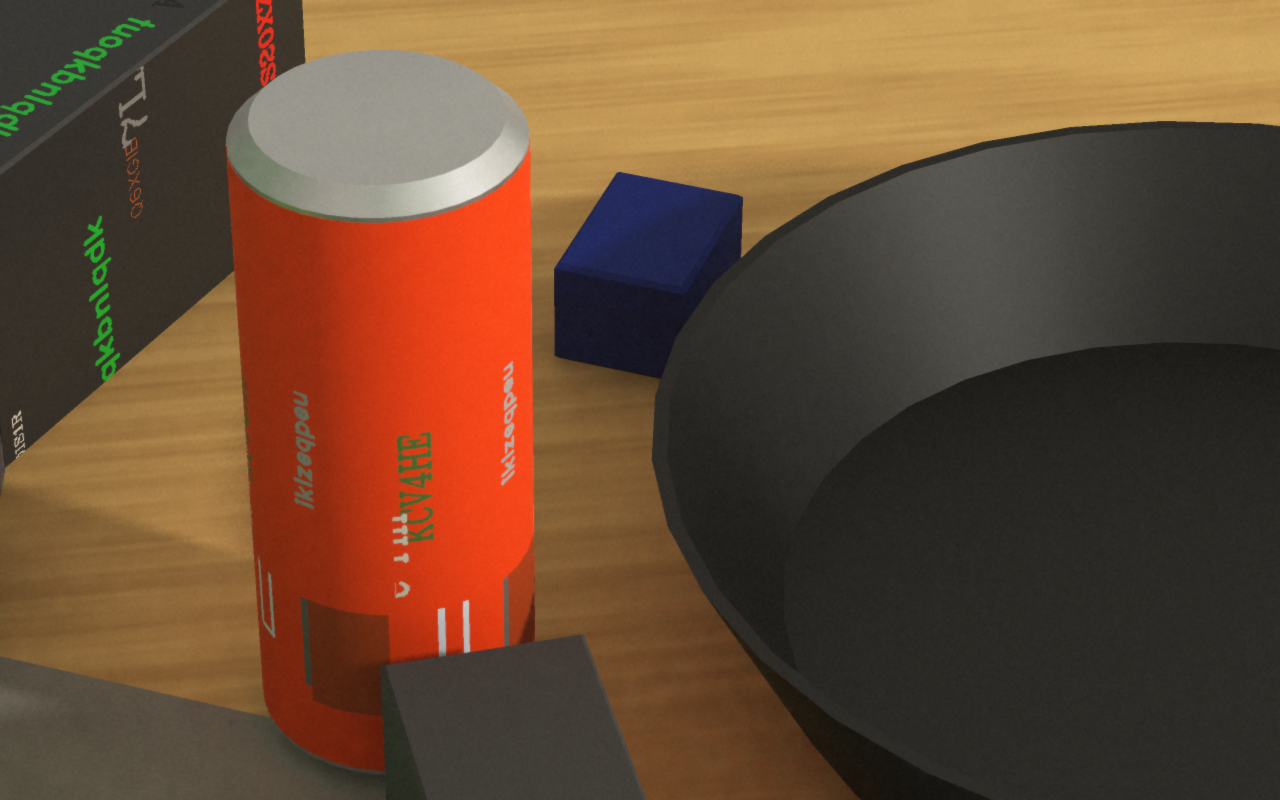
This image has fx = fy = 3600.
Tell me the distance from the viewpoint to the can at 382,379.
approximately 24.7 inches
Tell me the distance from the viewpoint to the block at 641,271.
approximately 30.9 inches
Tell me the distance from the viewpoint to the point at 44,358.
approximately 30.2 inches
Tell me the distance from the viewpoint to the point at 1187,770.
approximately 27.0 inches
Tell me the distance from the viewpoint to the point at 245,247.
approximately 24.7 inches
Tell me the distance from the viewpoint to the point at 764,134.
approximately 34.6 inches
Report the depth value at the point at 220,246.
approximately 32.2 inches
